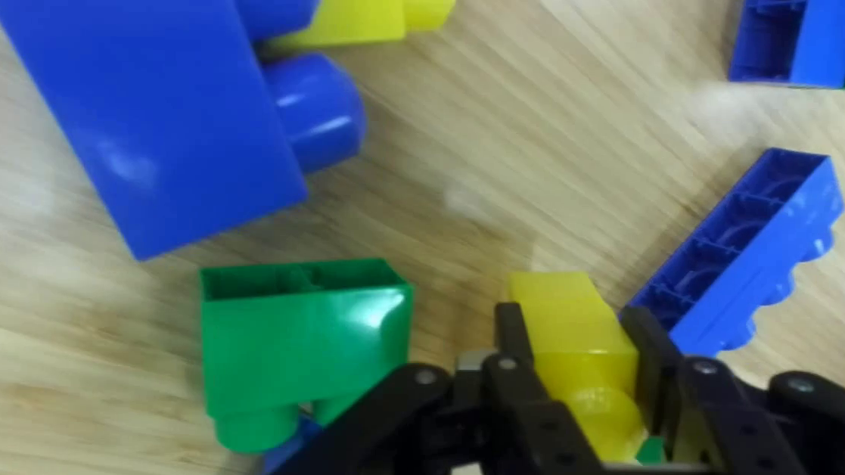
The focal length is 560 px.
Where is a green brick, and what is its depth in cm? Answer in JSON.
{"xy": [306, 340], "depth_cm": 16.7}
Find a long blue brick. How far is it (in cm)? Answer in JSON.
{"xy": [752, 249], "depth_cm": 25.0}
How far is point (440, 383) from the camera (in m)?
0.117
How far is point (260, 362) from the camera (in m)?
0.163
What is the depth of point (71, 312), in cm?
16.4
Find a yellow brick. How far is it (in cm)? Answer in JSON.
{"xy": [574, 333], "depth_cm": 15.4}
